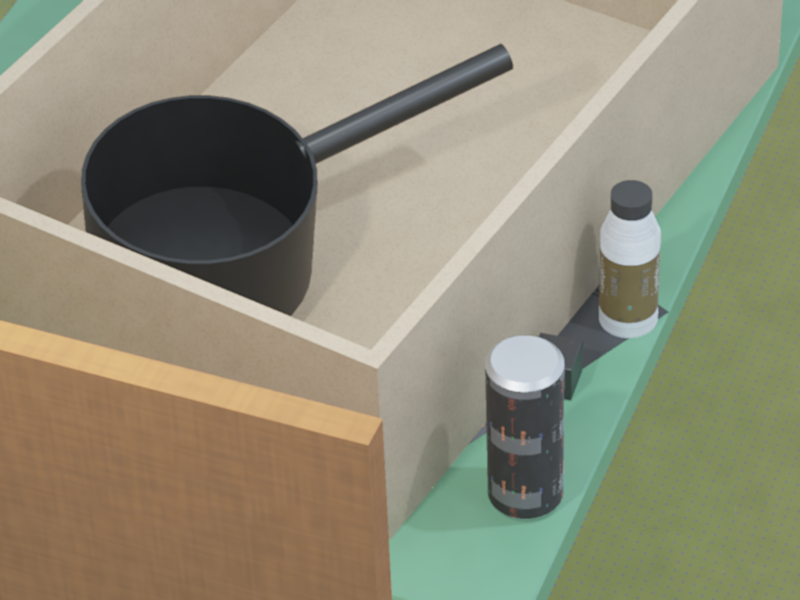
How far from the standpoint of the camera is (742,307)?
10.818 ft

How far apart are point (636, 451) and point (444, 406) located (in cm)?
111.2

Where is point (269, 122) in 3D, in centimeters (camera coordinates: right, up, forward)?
(-9.6, 13.1, 218.8)

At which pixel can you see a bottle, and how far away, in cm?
(629, 262), 214.0 cm

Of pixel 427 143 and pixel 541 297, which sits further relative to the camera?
pixel 427 143

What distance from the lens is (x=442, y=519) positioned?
206.7 cm

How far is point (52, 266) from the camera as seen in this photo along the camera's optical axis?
206.6 cm

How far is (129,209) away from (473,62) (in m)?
0.283

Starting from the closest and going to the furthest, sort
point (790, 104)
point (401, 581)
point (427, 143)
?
1. point (401, 581)
2. point (427, 143)
3. point (790, 104)

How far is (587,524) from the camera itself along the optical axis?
3070 mm

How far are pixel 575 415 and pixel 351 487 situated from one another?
1.973 feet

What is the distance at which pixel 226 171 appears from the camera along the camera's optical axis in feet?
7.360

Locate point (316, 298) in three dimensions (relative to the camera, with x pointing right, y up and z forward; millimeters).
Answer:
(-63, 1, 2230)

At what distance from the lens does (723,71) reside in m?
2.309

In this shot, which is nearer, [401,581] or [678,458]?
[401,581]

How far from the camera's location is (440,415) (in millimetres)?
2056

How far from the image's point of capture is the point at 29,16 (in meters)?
2.498

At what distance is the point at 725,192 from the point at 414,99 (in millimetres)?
282
